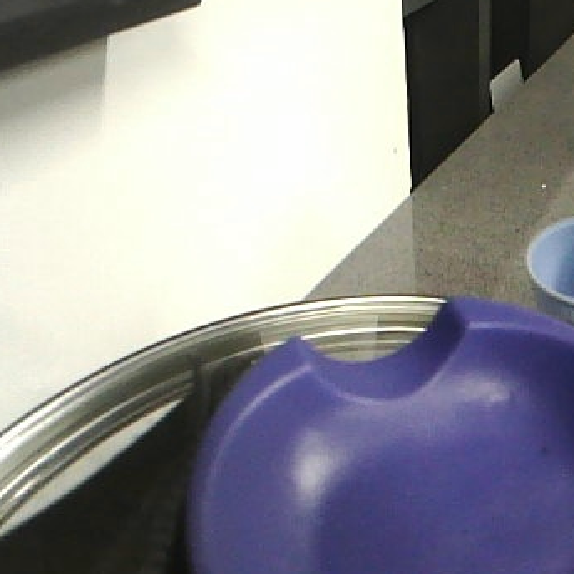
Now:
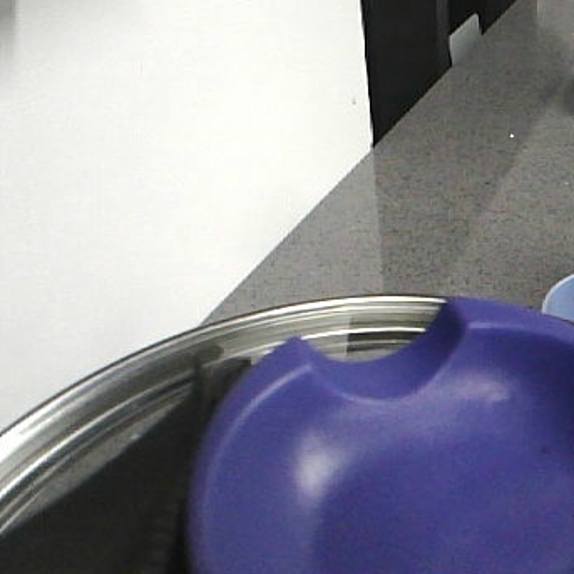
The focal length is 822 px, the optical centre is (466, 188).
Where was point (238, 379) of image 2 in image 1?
on the gripper
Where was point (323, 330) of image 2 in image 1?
moved
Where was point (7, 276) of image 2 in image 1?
[85, 307]
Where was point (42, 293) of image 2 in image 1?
[113, 323]
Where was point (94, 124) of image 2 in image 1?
[165, 174]
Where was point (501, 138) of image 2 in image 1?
[533, 187]
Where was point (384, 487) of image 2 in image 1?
moved
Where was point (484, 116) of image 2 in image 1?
[518, 166]
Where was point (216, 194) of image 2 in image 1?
[266, 236]
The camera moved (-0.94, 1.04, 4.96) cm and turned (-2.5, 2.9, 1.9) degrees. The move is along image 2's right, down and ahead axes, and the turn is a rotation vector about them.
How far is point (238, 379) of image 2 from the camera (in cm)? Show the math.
Same point in image 1: it moves with the camera, so can't triangulate
Depth by eye ~ 9.4 cm
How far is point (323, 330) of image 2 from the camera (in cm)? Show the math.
Same point in image 1: it moved, so can't triangulate
Depth by eye ~ 20.4 cm
